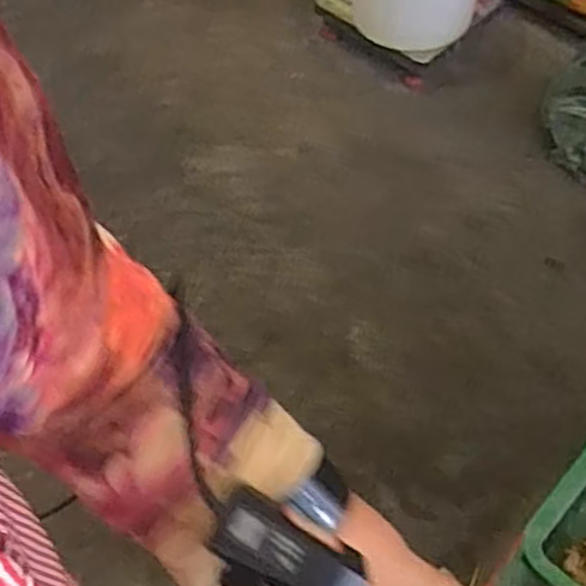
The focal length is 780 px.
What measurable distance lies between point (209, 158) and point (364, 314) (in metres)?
0.520

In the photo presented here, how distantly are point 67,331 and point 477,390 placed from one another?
116.7 centimetres

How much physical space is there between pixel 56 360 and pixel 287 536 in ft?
0.432

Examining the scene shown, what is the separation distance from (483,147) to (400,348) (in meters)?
0.552

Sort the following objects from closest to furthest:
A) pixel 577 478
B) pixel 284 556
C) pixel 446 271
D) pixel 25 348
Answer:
pixel 25 348 → pixel 284 556 → pixel 577 478 → pixel 446 271

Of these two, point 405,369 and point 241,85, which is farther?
point 241,85

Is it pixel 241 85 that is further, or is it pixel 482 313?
pixel 241 85

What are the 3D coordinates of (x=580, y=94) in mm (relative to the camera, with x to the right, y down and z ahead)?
(595, -411, 1615)

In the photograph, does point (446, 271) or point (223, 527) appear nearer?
point (223, 527)

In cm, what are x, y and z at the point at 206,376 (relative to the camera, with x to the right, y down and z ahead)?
(-4.2, 4.1, 37.4)

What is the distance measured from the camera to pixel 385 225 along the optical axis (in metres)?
1.601

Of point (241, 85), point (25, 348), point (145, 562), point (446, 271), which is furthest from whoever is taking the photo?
point (241, 85)

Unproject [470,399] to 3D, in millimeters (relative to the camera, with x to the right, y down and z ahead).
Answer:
(308, 186, 1348)

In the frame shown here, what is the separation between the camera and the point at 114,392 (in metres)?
0.348

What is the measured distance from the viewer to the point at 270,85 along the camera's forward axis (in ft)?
6.101

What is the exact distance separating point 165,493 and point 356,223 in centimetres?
128.7

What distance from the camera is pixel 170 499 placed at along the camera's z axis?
1.178 feet

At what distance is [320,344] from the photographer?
1450 mm

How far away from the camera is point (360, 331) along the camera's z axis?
4.773ft

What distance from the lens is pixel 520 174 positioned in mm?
1641

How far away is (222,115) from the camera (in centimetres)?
178.0

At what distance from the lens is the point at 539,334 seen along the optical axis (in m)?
1.399

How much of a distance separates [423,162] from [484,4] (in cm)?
47.7
